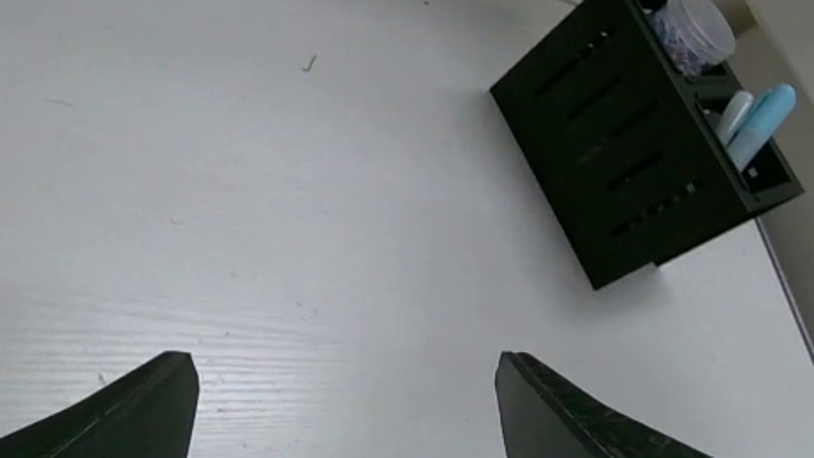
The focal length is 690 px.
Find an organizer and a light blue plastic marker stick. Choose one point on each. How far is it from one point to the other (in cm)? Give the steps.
Organizer: pixel (638, 178), depth: about 48.1 cm
Light blue plastic marker stick: pixel (779, 103), depth: about 47.7 cm
Gap in the image plane: about 11.2 cm
Depth gap = 48.1 - 47.7 = 0.4 cm
Distance = sqrt(gap in the image plane^2 + depth gap^2) = sqrt(11.2^2 + 0.4^2) = 11.2 cm
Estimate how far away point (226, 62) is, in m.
0.421
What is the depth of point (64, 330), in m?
0.303
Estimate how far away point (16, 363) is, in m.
0.287
